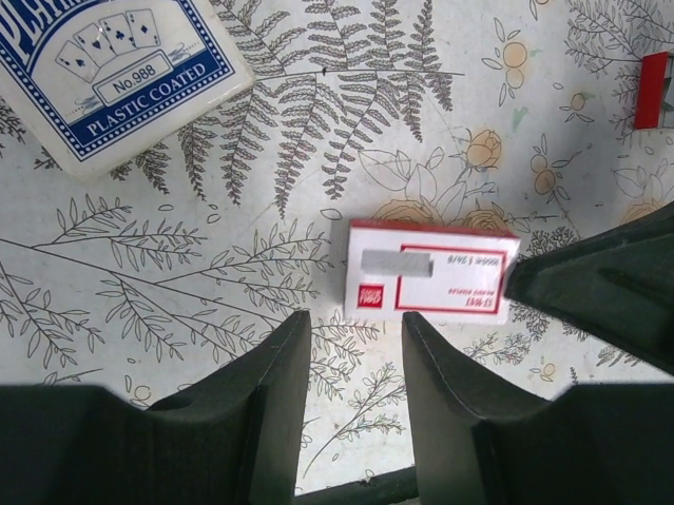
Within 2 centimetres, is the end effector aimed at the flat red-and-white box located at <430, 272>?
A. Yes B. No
B
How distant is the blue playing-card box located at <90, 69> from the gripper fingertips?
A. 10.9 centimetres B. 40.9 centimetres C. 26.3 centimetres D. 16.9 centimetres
A
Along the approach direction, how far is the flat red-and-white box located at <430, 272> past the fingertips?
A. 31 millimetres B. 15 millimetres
A
